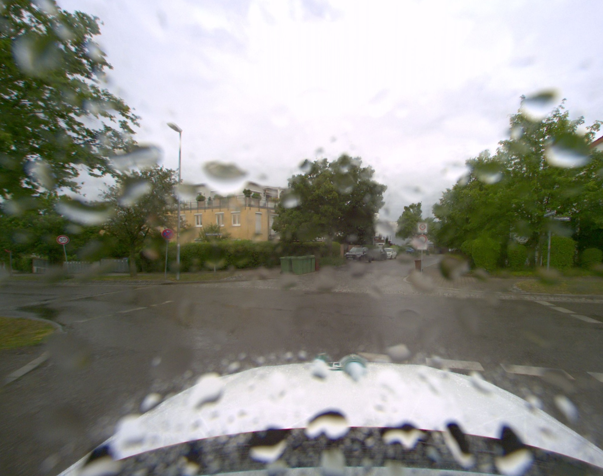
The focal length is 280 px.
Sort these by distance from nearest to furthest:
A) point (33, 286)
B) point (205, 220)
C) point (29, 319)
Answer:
1. point (29, 319)
2. point (33, 286)
3. point (205, 220)

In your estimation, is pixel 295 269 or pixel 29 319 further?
pixel 295 269

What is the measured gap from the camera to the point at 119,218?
58.4 ft

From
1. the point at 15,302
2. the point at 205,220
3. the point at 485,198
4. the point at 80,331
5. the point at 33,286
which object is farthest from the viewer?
the point at 205,220

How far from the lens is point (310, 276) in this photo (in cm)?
1643

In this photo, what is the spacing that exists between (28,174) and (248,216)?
21920mm

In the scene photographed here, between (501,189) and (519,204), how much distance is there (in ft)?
13.1

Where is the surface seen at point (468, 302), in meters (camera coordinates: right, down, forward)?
(5.06, 1.91, 7.89)

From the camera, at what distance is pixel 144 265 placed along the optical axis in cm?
2541

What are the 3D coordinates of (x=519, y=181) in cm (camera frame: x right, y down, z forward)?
(1376, -353, 1645)

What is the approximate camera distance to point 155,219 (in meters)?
17.3

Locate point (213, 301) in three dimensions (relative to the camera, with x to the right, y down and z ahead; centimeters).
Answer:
(-281, 208, 956)

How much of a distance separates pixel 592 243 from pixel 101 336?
82.4ft

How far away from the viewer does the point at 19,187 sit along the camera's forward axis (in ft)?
20.5

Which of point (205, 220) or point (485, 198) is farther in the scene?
point (205, 220)

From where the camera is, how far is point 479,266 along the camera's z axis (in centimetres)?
1616

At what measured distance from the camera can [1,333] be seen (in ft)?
20.7

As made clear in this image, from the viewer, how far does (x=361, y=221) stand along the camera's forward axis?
2488 centimetres

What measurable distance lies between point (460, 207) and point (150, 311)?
942 inches

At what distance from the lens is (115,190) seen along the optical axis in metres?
16.7

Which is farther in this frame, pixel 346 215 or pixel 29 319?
pixel 346 215

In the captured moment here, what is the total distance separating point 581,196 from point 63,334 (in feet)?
68.2

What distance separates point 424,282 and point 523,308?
22.3 feet
